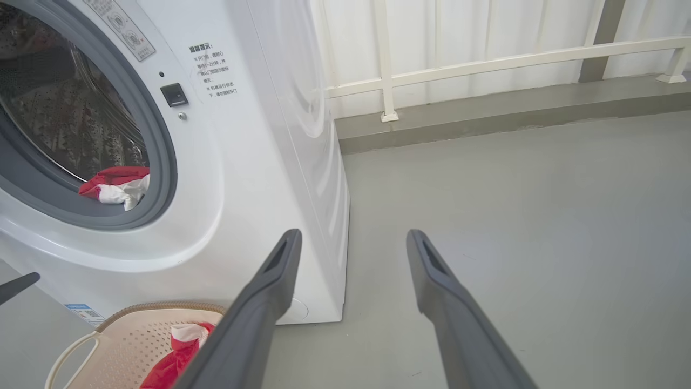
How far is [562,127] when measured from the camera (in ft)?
2.941

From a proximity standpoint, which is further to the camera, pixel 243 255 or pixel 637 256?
pixel 637 256

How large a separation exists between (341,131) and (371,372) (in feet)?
2.635

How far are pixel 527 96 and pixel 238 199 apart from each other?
1.107 m

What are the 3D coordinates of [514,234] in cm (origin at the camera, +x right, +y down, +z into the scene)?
(36.8, 8.4, 56.8)

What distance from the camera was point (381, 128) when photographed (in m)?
0.978

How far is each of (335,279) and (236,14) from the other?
38.5 centimetres

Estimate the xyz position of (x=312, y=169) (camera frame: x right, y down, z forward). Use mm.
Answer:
(-46, -37, 381)

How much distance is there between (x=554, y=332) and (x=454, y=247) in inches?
8.62

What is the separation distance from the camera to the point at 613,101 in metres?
0.829

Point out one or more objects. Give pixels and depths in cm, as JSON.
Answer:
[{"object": "white railing", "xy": [488, 62], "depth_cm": 89.0}]

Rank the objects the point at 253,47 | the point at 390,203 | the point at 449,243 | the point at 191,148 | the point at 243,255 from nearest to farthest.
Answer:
the point at 253,47 < the point at 191,148 < the point at 243,255 < the point at 449,243 < the point at 390,203

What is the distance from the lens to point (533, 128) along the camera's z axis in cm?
92.2

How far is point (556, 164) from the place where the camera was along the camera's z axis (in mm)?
734

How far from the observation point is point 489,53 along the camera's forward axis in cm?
90.1

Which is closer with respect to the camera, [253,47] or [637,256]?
[253,47]

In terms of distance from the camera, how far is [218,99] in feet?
0.802

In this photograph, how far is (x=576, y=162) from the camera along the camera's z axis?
28.38 inches
